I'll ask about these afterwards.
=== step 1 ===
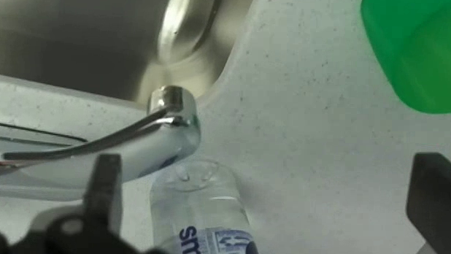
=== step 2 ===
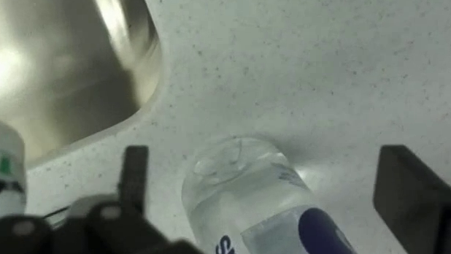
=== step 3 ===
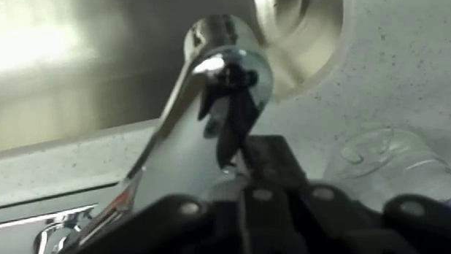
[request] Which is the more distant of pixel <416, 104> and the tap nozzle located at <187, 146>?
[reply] pixel <416, 104>
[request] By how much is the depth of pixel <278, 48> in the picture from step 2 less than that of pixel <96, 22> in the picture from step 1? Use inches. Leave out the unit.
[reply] 7.0
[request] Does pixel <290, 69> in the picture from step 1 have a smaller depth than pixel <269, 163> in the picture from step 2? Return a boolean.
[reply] False
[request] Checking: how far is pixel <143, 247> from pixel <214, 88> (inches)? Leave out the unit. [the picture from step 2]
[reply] 8.7
